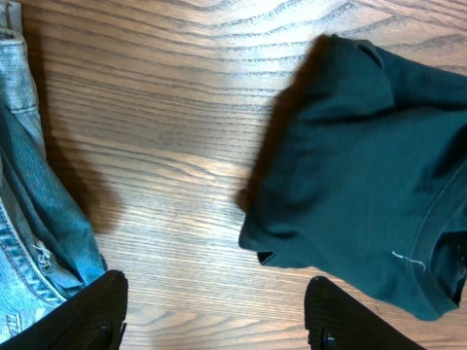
Is the jeans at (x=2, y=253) on the gripper's right or left side? Reply in plain English.
Answer:
Left, as far as I can tell.
I'd like the distance from the camera to the jeans. Reply in plain English.
Answer:
It's about 178 mm away.
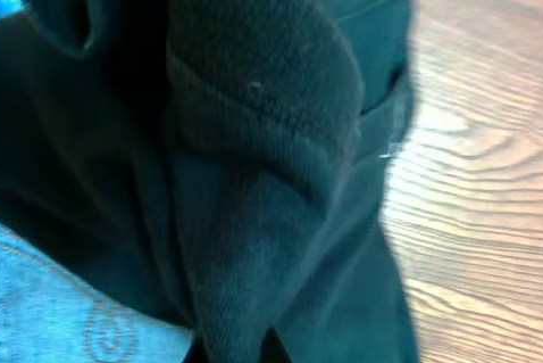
Is the jeans at (x=13, y=339) on the gripper's right or left side? Reply in plain English.
Answer:
Left, as far as I can tell.
I'd like the distance from the camera to the jeans at (x=13, y=339). Reply in plain English.
Answer:
It's about 168 mm away.
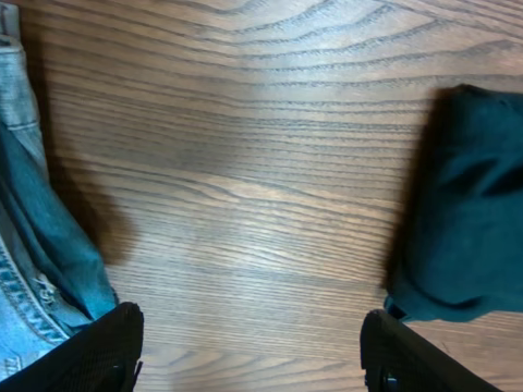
Is the jeans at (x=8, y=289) on the gripper's right or left side? Reply in plain English.
Answer:
Left, as far as I can tell.
I'd like the distance from the camera to the jeans. Reply in plain English.
Answer:
It's about 178 mm away.
